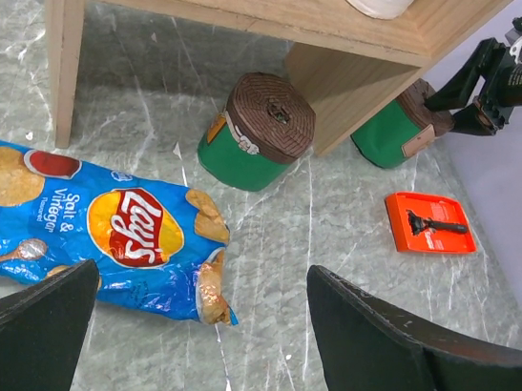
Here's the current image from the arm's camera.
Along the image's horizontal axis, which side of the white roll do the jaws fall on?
left
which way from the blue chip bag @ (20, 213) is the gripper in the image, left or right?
right
